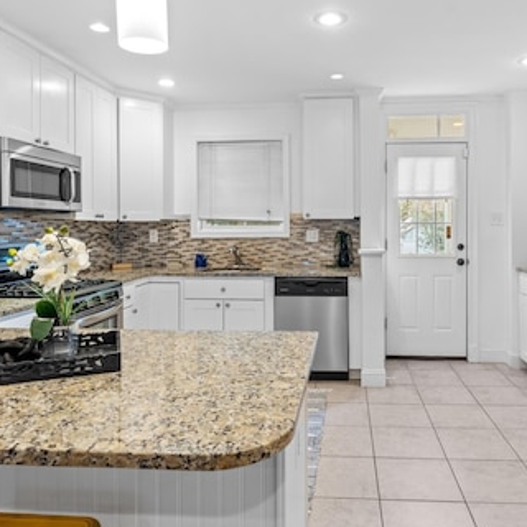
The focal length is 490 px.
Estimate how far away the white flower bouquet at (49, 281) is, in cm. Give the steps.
Edges: (46, 230), (45, 339)
Actual span ≈ 29.5 cm
Apparent span = sqrt((46 - 45)^2 + (339 - 230)^2) = 109 px
Distance = focal length * actual span / apparent span = 490 * 29.5 / 109 = 132.6 cm
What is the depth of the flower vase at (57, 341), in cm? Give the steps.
Edges: (42, 341), (79, 341)
Actual span ≈ 10.3 cm
Apparent span = 79 - 42 = 37 px
Distance = focal length * actual span / apparent span = 490 * 10.3 / 37 = 136.4 cm
